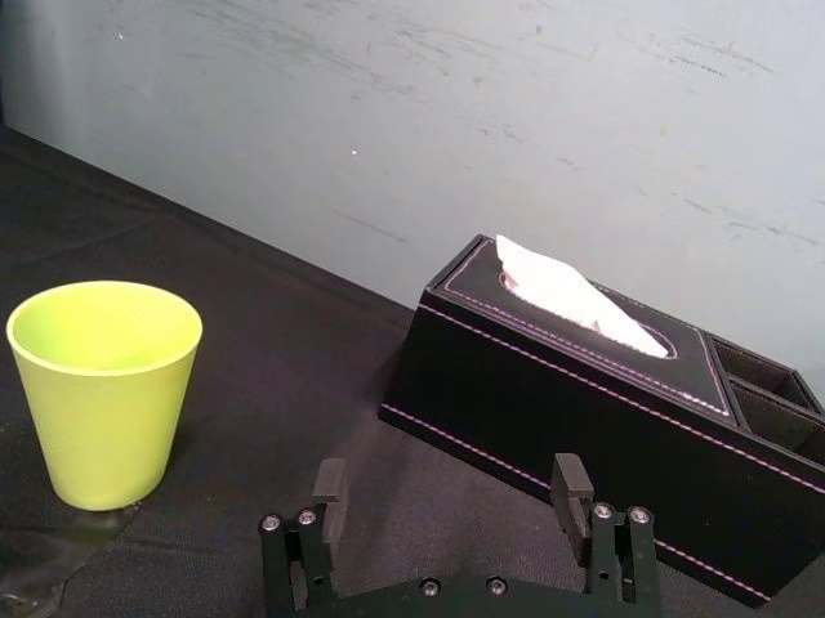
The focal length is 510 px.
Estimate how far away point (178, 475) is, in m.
0.239
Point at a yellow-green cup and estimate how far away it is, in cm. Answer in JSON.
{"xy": [105, 348], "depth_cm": 22.0}
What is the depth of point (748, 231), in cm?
56.9
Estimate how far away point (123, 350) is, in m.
0.224
